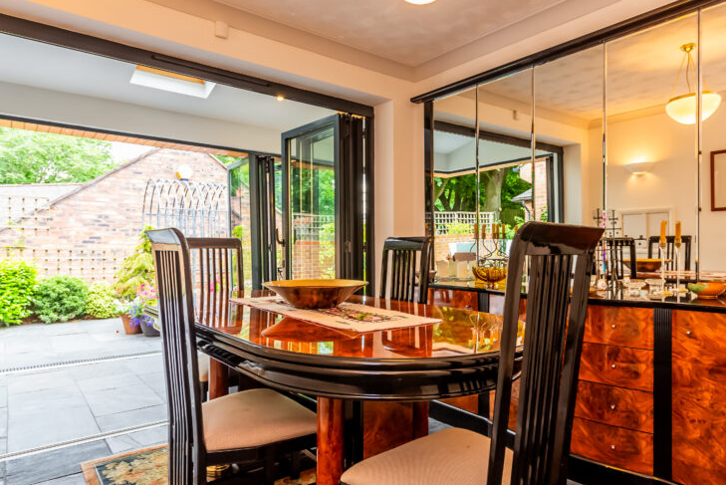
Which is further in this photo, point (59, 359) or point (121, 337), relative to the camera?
point (121, 337)

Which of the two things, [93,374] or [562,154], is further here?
[93,374]

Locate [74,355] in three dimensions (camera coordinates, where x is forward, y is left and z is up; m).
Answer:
(4.59, 2.85, -1.12)

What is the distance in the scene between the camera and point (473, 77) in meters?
3.25

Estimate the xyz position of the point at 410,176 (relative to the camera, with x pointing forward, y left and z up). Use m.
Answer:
(3.84, -0.41, 0.54)

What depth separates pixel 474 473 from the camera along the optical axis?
1066mm

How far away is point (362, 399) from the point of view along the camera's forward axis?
1.03 meters

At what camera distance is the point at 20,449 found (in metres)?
2.41

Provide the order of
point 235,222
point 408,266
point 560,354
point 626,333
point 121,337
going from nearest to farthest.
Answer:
point 560,354
point 626,333
point 408,266
point 121,337
point 235,222

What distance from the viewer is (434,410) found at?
282 cm

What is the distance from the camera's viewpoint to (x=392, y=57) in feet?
12.1

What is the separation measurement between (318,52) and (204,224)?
4.67 meters

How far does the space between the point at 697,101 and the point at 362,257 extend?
2487 mm

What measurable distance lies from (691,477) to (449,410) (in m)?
1.28

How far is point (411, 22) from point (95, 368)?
3.83 m

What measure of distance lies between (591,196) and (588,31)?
96 centimetres

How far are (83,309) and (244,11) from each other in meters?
5.77

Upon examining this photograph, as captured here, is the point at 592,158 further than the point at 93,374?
No

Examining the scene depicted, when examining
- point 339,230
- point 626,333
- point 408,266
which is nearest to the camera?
point 626,333

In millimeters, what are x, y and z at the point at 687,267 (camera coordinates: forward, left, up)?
(2141, -1571, -122)

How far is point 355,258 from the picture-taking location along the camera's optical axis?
151 inches

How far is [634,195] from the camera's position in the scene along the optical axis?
2.38 m

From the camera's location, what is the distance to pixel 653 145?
2313 millimetres
